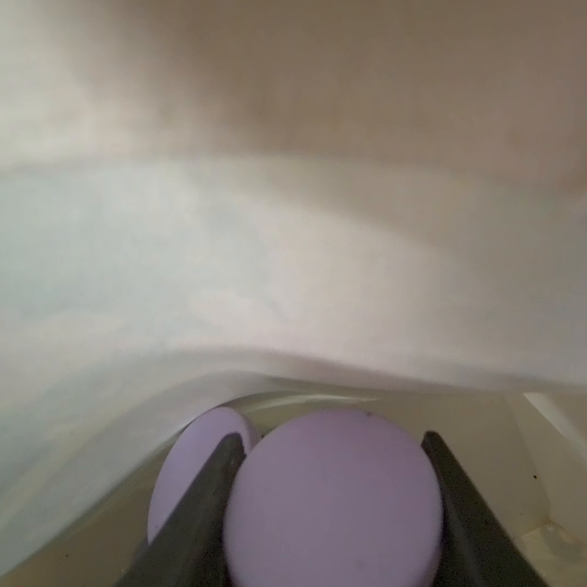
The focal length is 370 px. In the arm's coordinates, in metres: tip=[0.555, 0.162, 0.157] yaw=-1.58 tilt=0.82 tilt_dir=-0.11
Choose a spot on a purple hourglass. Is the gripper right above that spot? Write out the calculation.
Purple hourglass: at (332, 504)
Spot straight below the gripper: (337, 465)
Error right in the image ≈ -0.003 m
Error up in the image ≈ -0.003 m
Image right, in the arm's axes = (cos(yaw), sin(yaw)) = (cos(-1.58), sin(-1.58)) = (-0.009, -1.000)
Image up, in the arm's axes = (-sin(yaw), cos(yaw)) = (1.000, -0.009)
Move = error right × image right + error up × image up = -0.003 × (-0.009, -1.000) + (-0.003) × (1.000, -0.009) = (-0.003, 0.003) m
Target = tip + move = (0.555, 0.162) + (-0.003, 0.003) = (0.552, 0.165) m
Distance to move = √((-0.003)² + 0.003²) = 0.004 m
Lined up (within 0.02 m)? 0.004 < 0.02, so yes
